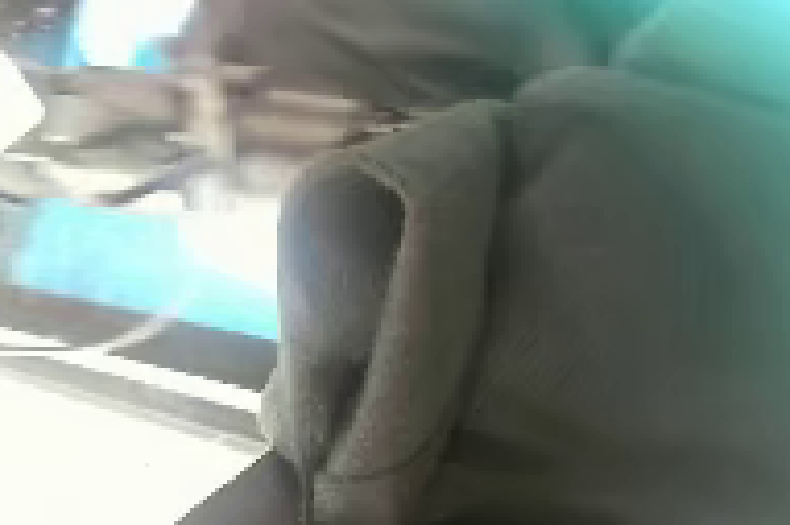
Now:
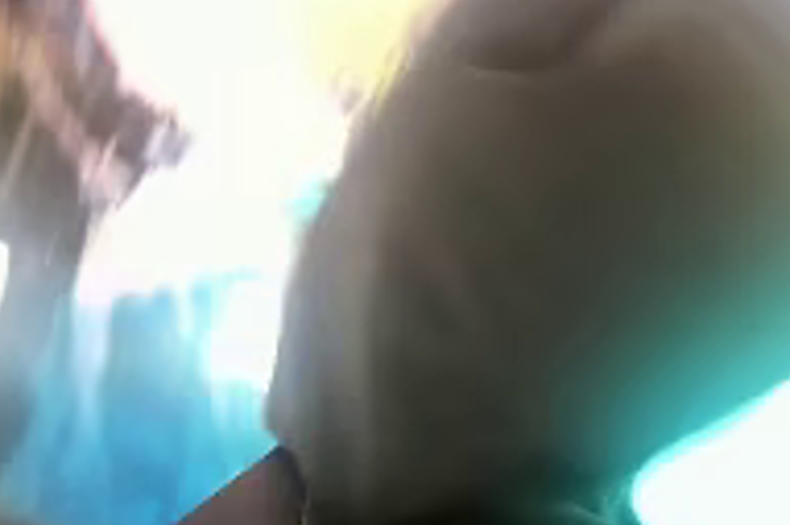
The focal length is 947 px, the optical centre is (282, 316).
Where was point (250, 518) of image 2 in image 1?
on the gripper
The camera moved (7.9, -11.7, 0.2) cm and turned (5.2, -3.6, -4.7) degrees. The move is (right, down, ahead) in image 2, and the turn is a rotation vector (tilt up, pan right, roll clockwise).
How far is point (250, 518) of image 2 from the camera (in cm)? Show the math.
Same point in image 1: it moves with the camera, so can't triangulate
Depth ≈ 12.3 cm
